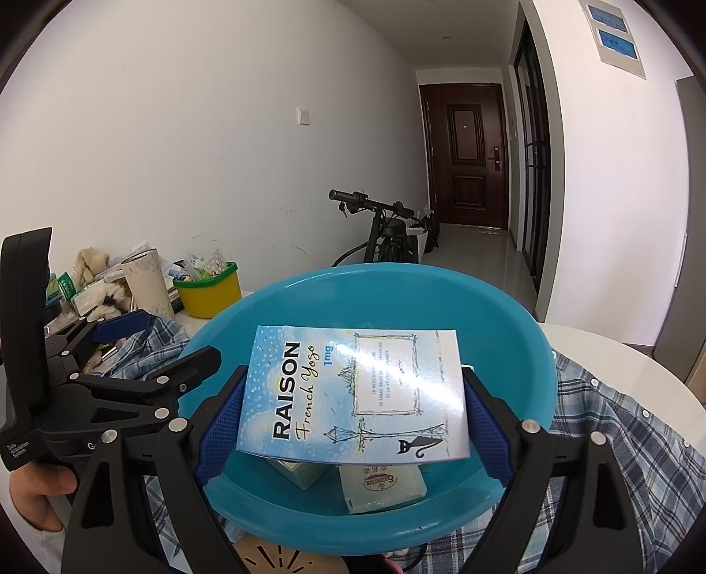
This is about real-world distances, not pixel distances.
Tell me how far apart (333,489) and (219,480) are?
11.4cm

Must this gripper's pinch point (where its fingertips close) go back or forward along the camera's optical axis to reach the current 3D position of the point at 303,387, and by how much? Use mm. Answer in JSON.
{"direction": "back", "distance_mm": 31}

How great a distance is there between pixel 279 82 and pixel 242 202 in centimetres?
62.9

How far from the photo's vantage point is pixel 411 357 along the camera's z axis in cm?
10.5

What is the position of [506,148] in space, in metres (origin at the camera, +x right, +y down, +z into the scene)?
(2.158, -2.050, 2.917)

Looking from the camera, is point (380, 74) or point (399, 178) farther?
point (399, 178)

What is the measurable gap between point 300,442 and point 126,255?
0.794m

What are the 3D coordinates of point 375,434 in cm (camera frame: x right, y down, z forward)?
(0.8, 4.9, 8.7)

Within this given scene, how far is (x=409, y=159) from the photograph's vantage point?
2.821 m

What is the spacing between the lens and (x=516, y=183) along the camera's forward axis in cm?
271.2

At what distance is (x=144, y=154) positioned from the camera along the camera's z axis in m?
0.541

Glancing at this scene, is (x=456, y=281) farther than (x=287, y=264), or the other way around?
(x=287, y=264)

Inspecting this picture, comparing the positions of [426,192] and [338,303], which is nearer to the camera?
[338,303]

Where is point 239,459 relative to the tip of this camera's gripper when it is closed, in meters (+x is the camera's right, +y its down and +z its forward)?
(-0.100, 0.108, 0.064)

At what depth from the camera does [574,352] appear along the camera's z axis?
0.963ft

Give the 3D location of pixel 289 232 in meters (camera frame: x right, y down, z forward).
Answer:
(-0.290, -0.298, 1.227)

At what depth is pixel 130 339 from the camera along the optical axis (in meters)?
0.363

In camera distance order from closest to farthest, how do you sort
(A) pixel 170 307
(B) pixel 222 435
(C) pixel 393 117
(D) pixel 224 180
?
(B) pixel 222 435 < (A) pixel 170 307 < (D) pixel 224 180 < (C) pixel 393 117

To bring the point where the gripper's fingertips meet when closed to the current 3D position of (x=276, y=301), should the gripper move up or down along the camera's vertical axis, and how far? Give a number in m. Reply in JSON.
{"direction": "up", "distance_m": 0.029}

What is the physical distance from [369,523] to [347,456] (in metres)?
0.053

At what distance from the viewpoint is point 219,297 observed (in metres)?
0.483

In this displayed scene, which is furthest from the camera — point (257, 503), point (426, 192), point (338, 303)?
point (426, 192)

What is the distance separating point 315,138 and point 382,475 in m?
1.487

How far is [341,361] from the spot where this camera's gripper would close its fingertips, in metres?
0.027

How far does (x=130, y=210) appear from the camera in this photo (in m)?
0.550

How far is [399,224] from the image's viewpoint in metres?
1.491

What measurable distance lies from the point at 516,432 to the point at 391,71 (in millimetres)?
3128
